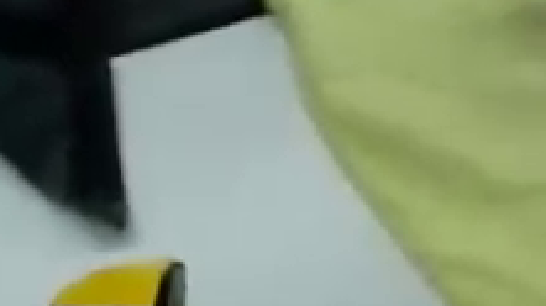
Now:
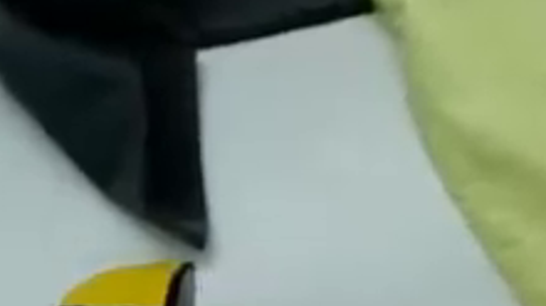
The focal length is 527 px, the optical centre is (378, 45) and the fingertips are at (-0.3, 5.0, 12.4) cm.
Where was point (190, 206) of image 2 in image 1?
[110, 193]
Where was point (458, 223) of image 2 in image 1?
[357, 201]
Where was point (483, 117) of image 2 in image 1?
[375, 103]
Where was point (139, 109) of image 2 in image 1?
[63, 114]
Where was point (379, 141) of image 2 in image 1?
[280, 133]
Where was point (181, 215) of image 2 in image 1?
[104, 201]
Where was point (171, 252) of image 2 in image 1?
[96, 236]
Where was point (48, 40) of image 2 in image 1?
out of view
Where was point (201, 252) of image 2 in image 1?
[122, 233]
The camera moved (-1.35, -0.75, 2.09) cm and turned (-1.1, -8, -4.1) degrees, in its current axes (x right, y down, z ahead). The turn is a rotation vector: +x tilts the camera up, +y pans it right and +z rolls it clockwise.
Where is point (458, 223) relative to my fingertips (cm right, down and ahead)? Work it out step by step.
Match in image 1: (357, 201)
Lens distortion: too large to triangulate
Depth ≈ 17.4 cm
Right of the camera ≈ 2.8 cm
Down from the camera ≈ 6.2 cm
Offset = (right, down, depth) - fingertips = (2.8, 6.2, 17.4) - (-0.3, 5.0, 12.4) = (3.1, 1.2, 5.0) cm
Would the fingertips close on that exact spot? no
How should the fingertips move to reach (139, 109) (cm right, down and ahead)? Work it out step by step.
Match in image 1: (63, 114)
Lens distortion: noticeable, but triangulation still works here
With the camera's turn undone = (63, 114) rotated by (1.1, 8, 4.1) degrees = (153, 81)
Disparity in y = 81 - 109 = -28 px
Pixels from centre = 81 - 45 = 36 px
Depth = (focal length × move down - pixels from centre × move ahead) / disparity = (527 × (-0.75) - 36 × 2.09) / (-28) = (-395.25 - 75.24) / (-28) = -470.49 / (-28) = 16.8 cm
Right of the camera ≈ -8.3 cm
Down from the camera ≈ 2.2 cm
Offset = (right, down, depth) - fingertips = (-8.3, 2.2, 16.8) - (-0.3, 5.0, 12.4) = (-8.0, -2.8, 4.4) cm
Would the fingertips close on that exact spot? no
